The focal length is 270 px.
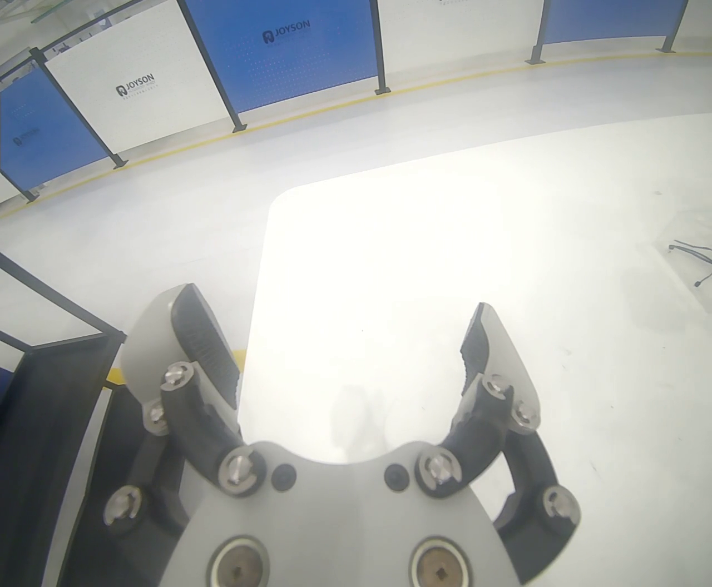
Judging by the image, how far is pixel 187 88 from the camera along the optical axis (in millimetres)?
2245

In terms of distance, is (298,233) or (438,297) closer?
(438,297)

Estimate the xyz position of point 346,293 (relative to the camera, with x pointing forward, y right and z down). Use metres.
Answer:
(0.314, 0.000, 0.000)

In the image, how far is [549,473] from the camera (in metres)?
0.067

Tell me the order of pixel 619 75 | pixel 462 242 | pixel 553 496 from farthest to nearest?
1. pixel 619 75
2. pixel 462 242
3. pixel 553 496

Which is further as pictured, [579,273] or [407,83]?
[407,83]

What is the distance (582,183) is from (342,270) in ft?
1.120

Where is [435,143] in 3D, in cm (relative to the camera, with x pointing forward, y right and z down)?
(175.0, 59.9, -100.3)

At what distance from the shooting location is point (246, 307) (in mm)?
1255

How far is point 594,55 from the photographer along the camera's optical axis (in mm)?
2196

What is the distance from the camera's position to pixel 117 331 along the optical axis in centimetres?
68.7

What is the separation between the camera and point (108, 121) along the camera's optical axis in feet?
7.804

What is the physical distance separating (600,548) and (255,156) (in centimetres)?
256.9

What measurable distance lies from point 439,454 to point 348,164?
77.67 inches

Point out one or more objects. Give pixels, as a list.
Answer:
- zip ties [690,250]

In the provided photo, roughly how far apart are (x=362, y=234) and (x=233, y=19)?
2677 millimetres

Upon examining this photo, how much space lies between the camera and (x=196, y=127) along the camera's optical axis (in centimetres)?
255.8

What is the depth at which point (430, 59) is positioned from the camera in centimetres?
226.9
